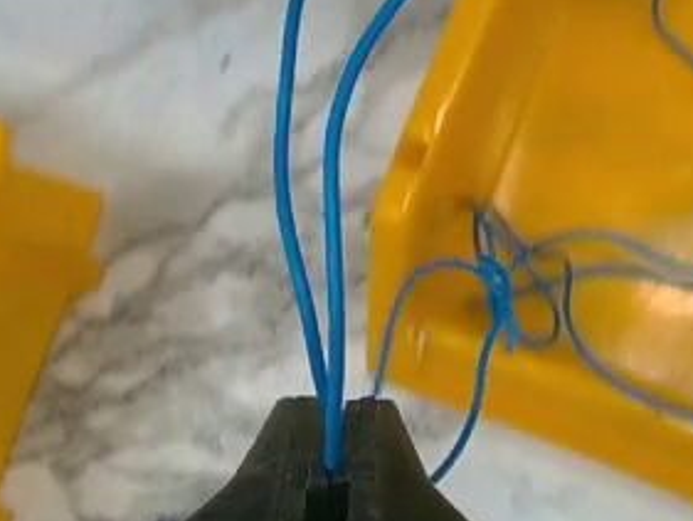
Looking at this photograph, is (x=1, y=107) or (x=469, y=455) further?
(x=1, y=107)

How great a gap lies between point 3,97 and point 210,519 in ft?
0.933

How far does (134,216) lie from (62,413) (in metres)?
0.070

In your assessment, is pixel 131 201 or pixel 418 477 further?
pixel 131 201

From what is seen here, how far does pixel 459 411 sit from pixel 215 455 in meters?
0.080

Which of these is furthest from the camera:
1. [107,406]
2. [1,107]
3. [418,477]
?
[1,107]

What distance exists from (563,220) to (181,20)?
14.5cm

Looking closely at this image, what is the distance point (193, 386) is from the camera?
1.034 ft

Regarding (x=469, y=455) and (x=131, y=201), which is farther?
(x=131, y=201)

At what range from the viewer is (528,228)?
289 mm

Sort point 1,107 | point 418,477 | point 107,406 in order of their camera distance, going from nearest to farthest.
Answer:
1. point 418,477
2. point 107,406
3. point 1,107

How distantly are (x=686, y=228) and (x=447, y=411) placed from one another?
89 millimetres

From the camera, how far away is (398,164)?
0.742 feet

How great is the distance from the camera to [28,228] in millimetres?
277

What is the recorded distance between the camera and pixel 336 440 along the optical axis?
121 millimetres

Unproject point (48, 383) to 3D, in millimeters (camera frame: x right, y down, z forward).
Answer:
(-100, 42, 328)

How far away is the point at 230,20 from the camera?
0.327 metres

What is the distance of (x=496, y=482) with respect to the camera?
28.7 centimetres

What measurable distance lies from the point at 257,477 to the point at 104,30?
0.863 feet

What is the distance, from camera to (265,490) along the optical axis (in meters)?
0.103

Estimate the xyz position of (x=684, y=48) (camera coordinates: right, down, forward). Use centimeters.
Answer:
(9.9, -6.2, 28.3)

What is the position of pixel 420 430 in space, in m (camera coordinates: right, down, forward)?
(0.023, 0.052, 0.294)

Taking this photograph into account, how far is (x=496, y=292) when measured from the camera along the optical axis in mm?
267
